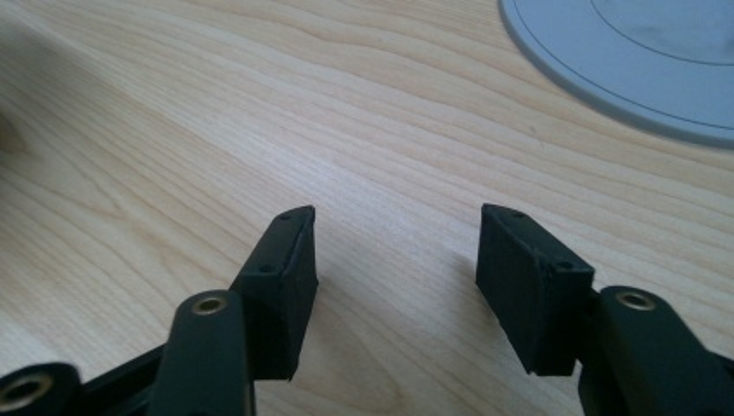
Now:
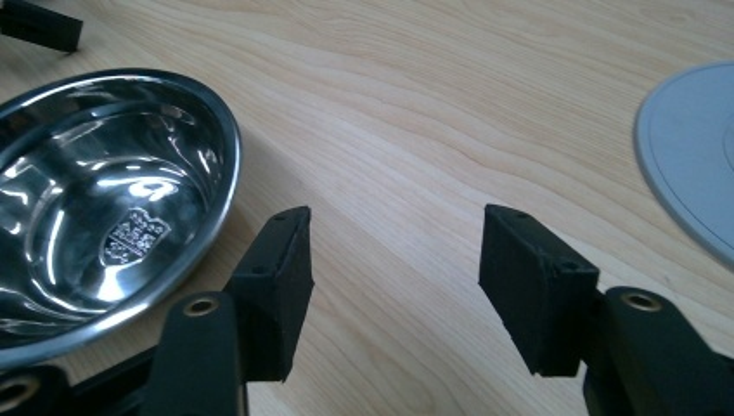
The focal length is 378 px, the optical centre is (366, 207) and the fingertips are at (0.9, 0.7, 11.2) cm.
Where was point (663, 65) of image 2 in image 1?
out of view
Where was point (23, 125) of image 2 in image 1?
out of view
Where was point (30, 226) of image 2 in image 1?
out of view
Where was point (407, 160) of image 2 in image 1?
[235, 43]
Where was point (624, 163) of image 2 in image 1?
[486, 23]
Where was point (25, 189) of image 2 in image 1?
out of view
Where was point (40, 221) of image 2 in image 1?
out of view
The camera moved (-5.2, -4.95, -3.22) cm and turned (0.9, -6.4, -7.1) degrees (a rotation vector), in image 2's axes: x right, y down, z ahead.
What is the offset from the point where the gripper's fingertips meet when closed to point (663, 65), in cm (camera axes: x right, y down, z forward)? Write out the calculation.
Same point in image 1: out of view, so can't triangulate
Depth by eye ≈ 23.3 cm
Right of the camera ≈ 18.6 cm
Down from the camera ≈ -8.9 cm
Offset = (right, down, depth) − fingertips = (18.6, -8.9, 23.3) − (0.9, 0.7, 11.2) = (17.7, -9.6, 12.1) cm
Between the fingers? no
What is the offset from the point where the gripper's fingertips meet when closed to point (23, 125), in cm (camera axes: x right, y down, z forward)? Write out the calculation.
Same point in image 1: out of view, so can't triangulate
Depth by eye ≈ 17.3 cm
Right of the camera ≈ -15.9 cm
Down from the camera ≈ -3.8 cm
Offset = (right, down, depth) − fingertips = (-15.9, -3.8, 17.3) − (0.9, 0.7, 11.2) = (-16.8, -4.5, 6.1) cm
Between the fingers? no
